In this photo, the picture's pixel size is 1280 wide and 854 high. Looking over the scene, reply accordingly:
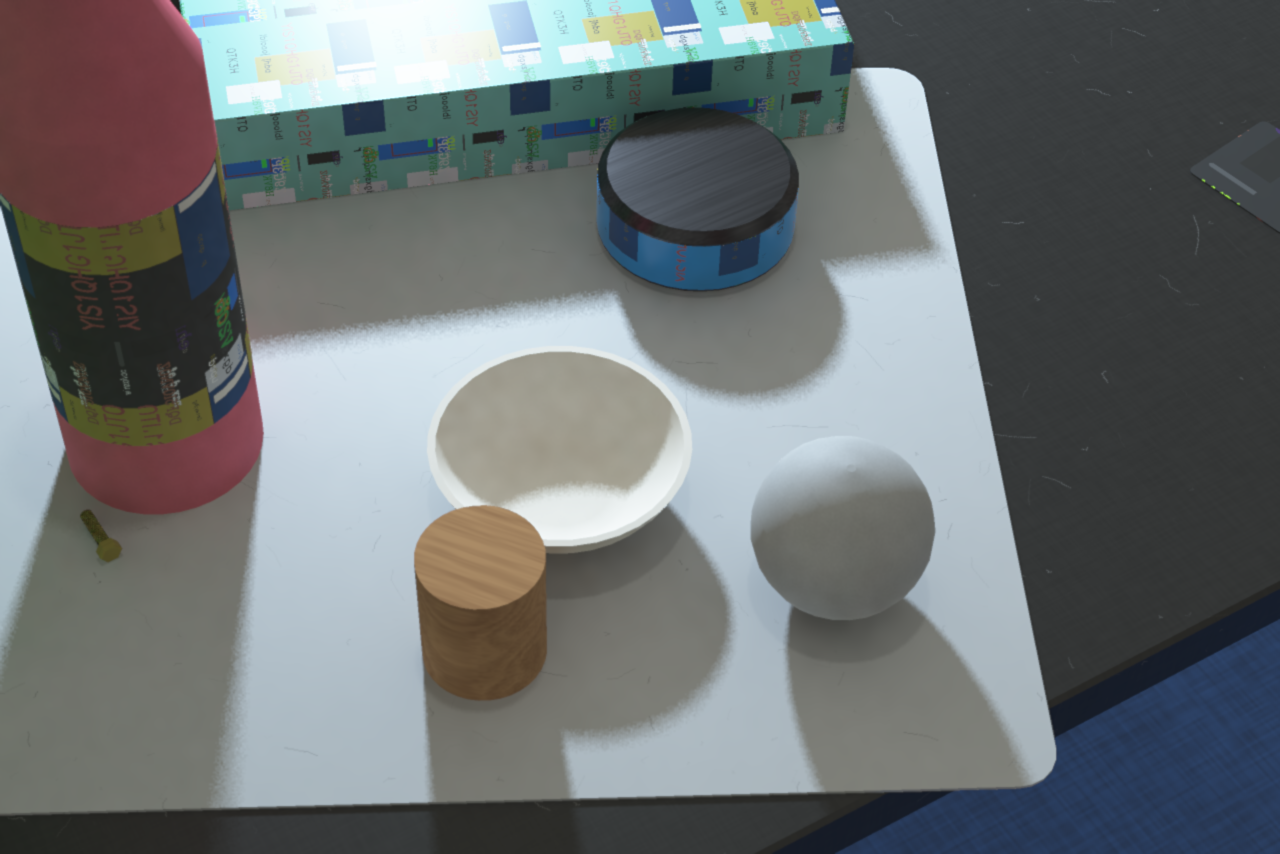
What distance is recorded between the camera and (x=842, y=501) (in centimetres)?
76.1

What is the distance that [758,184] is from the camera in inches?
35.83

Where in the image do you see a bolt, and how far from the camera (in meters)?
(103, 542), 0.812 meters

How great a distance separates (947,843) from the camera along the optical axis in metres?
1.801

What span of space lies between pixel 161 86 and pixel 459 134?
0.252 metres

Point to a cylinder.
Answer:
[482, 601]

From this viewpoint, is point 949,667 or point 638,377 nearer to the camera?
point 949,667

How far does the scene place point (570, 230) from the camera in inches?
37.00

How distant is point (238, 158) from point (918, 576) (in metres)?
0.346

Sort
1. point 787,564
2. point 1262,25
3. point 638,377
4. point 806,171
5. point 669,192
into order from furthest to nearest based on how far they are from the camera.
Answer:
point 1262,25, point 806,171, point 669,192, point 638,377, point 787,564

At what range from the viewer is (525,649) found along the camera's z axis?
0.766 meters

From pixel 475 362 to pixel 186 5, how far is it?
215mm

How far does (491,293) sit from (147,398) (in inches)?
7.06

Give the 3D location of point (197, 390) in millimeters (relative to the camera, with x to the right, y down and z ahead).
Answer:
(-160, -13, 791)

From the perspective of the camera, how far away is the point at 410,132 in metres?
0.931

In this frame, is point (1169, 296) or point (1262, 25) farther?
point (1262, 25)

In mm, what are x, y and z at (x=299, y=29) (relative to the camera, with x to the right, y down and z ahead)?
(-147, -172, 945)

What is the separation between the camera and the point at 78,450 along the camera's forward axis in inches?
32.20

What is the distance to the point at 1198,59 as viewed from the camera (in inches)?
40.48
